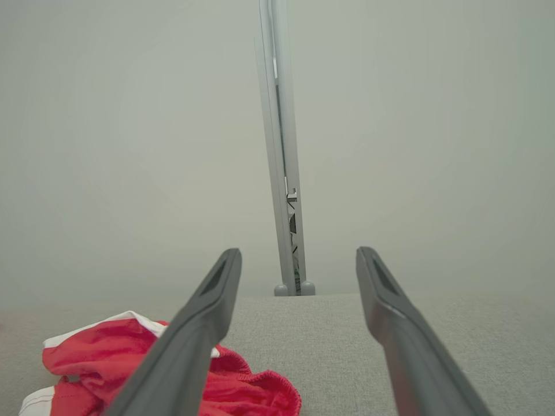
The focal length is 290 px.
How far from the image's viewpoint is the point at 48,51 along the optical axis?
2.166 ft

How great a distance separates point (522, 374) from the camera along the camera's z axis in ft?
0.866

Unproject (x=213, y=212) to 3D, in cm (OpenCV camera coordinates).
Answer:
(-16.0, 1.3, 73.0)

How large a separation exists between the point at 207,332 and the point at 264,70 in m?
0.645

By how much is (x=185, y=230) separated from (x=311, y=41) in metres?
0.539

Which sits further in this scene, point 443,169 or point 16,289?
point 16,289

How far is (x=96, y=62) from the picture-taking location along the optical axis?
2.155ft

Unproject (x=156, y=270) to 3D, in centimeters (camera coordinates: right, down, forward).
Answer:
(-32.6, 16.9, 79.2)

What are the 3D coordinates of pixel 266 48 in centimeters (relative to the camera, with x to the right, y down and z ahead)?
(-2.4, -34.4, 61.2)

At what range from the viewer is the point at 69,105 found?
0.694 m

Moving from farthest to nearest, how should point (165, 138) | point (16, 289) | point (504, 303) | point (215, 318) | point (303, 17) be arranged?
point (16, 289)
point (165, 138)
point (303, 17)
point (504, 303)
point (215, 318)

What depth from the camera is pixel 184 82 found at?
25.66 inches

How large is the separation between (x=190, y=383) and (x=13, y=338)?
0.541 metres

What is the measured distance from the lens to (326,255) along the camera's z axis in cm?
73.7

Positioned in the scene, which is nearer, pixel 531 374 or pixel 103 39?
pixel 531 374

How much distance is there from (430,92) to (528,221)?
39.4 cm

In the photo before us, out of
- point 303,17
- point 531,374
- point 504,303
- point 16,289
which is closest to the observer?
point 531,374

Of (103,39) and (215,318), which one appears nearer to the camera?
(215,318)

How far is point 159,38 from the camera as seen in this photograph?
0.628 metres

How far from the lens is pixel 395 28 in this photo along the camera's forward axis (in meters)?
0.573

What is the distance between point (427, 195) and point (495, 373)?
1.501 feet

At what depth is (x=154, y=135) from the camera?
0.694 meters

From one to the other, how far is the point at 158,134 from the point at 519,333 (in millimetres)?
760
